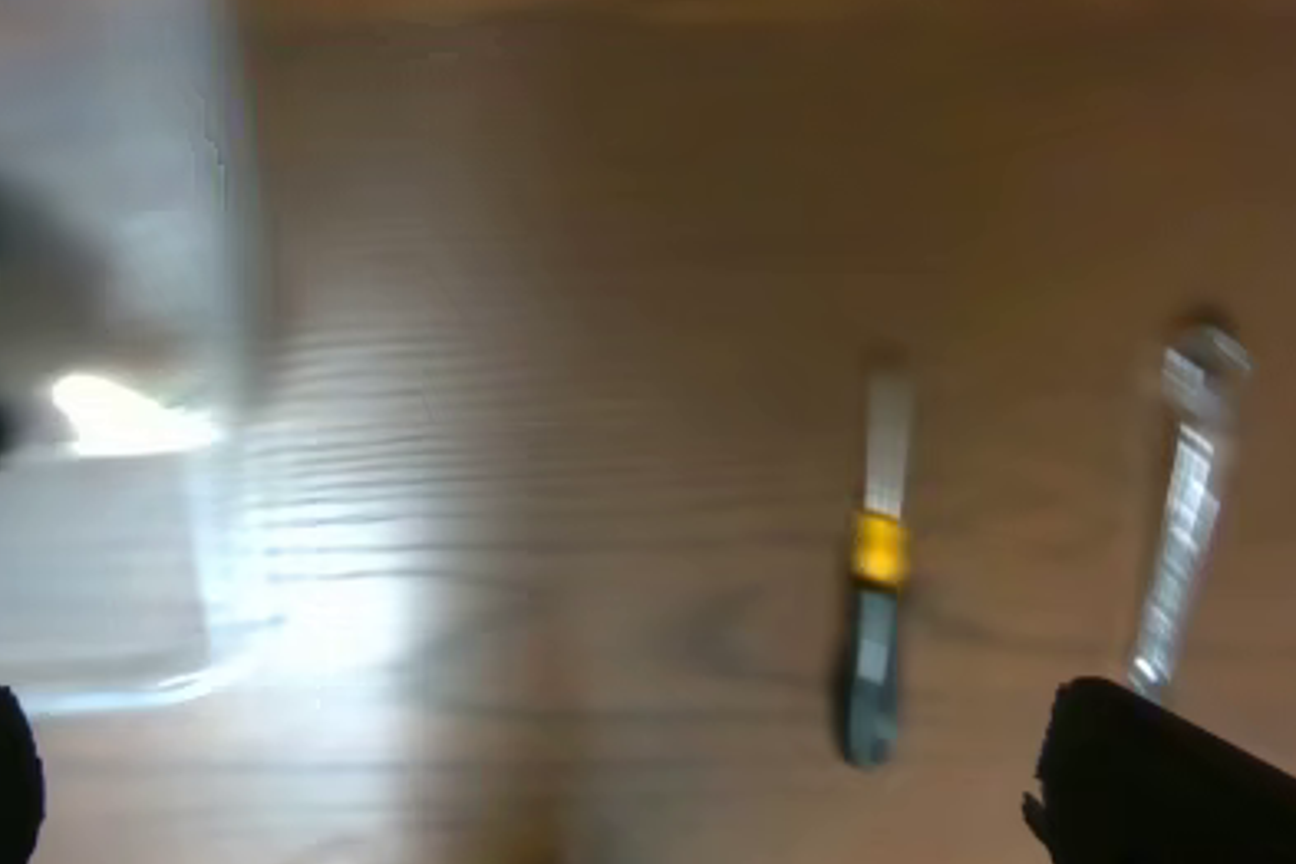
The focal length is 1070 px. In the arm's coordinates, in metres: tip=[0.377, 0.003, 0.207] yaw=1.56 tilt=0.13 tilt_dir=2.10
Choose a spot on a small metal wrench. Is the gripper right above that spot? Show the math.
Small metal wrench: pixel (1205, 354)
Spot straight below the gripper: (432, 226)
Gap right in the picture ≈ 0.243 m
Gap up in the picture ≈ -0.044 m
Picture right, in the arm's axes = (cos(yaw), sin(yaw)) = (cos(1.56), sin(1.56)) = (0.011, 1.000)
Picture up, in the arm's axes = (-sin(yaw), cos(yaw)) = (-1.000, 0.011)
Move = gap right × picture right + gap up × picture up = 0.243 × (0.011, 1.000) + (-0.044) × (-1.000, 0.011) = (0.047, 0.243) m
Target = tip + move = (0.377, 0.003) + (0.047, 0.243) = (0.424, 0.246) m
Distance to move = √(0.047² + 0.243²) = 0.248 m
Lined up (within 0.02 m)? 0.248 ≥ 0.02, so no
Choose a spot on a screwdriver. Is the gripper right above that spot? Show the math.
Screwdriver: pixel (882, 535)
Spot straight below the gripper: (432, 226)
Gap right in the picture ≈ 0.141 m
Gap up in the picture ≈ -0.101 m
Picture right, in the arm's axes = (cos(yaw), sin(yaw)) = (cos(1.56), sin(1.56)) = (0.011, 1.000)
Picture up, in the arm's axes = (-sin(yaw), cos(yaw)) = (-1.000, 0.011)
Move = gap right × picture right + gap up × picture up = 0.141 × (0.011, 1.000) + (-0.101) × (-1.000, 0.011) = (0.103, 0.140) m
Target = tip + move = (0.377, 0.003) + (0.103, 0.140) = (0.480, 0.143) m
Distance to move = √(0.103² + 0.140²) = 0.174 m
Lined up (within 0.02 m)? 0.174 ≥ 0.02, so no
